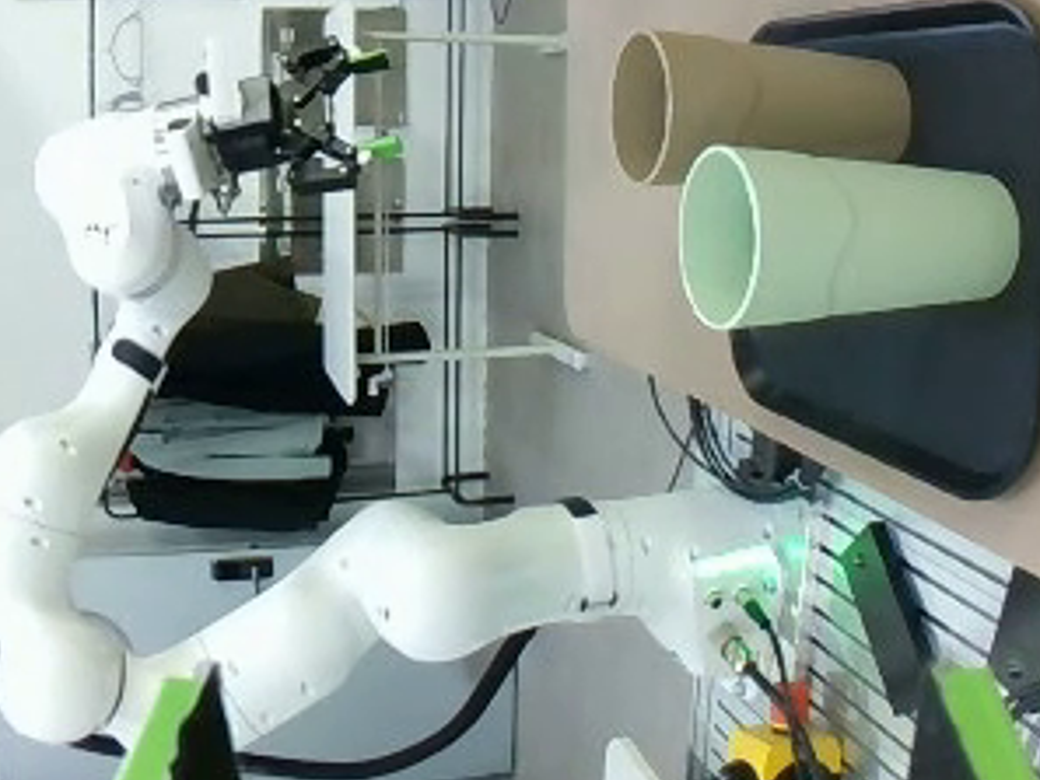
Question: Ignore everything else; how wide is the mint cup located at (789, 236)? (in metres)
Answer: The mint cup located at (789, 236): about 0.072 metres.

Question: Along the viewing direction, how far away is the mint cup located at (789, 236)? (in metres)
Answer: Estimated at 0.550 metres.

